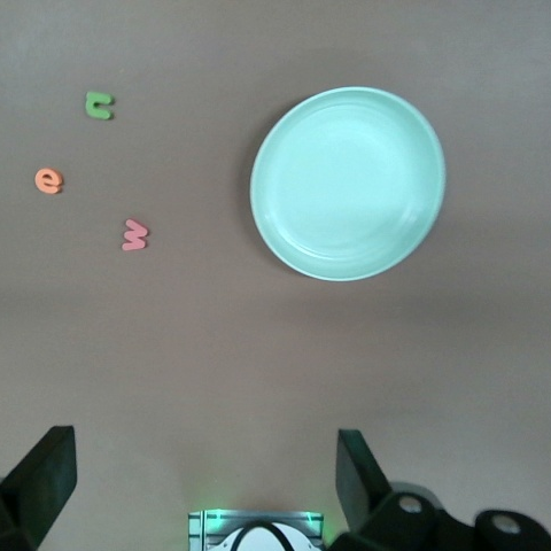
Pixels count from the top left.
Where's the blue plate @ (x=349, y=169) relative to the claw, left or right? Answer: right
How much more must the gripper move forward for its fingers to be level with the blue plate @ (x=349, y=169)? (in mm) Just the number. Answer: 319
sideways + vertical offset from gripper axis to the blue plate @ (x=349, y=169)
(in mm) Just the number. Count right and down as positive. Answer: (130, -137)
